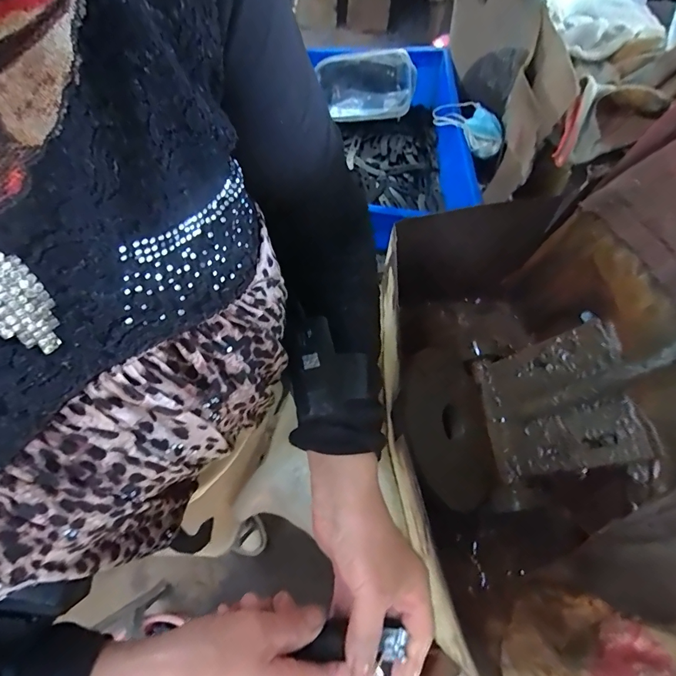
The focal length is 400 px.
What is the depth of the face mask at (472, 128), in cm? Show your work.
Endpoints: (438, 106), (498, 154)
Real span ≈ 12.8 cm
Span in pixels = √((498 - 438)² + (154 - 106)²) = 77 px
Depth = focal length × real span / span in pixels = 400 × 12.8 / 77 = 66.5 cm
